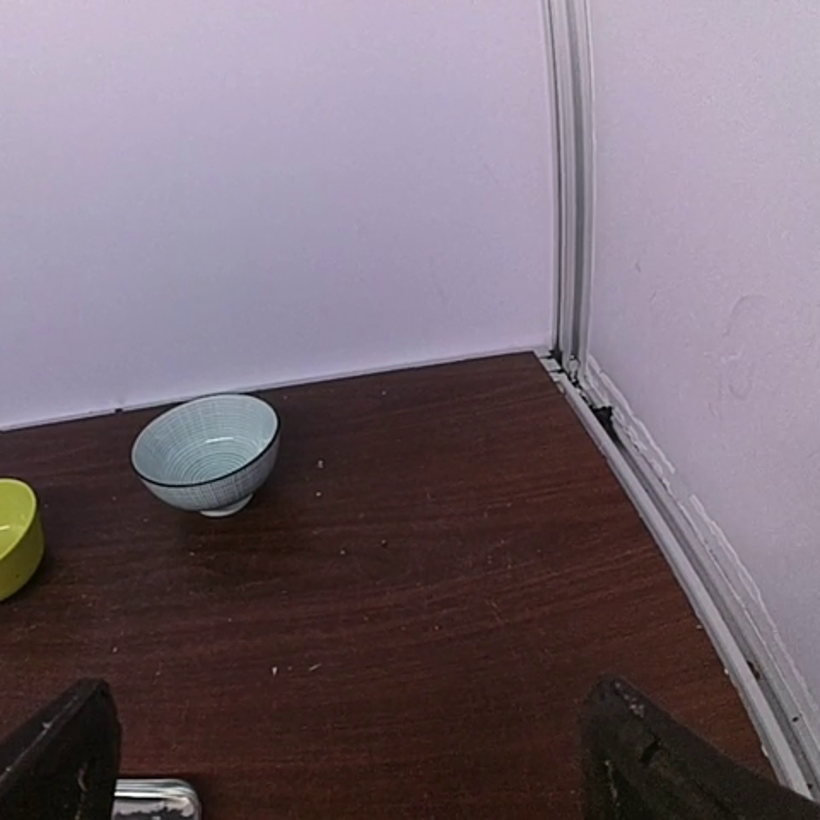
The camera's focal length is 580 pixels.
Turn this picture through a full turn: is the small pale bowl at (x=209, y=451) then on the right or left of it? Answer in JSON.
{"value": "left"}
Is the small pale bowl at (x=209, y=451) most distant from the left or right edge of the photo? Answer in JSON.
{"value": "right"}
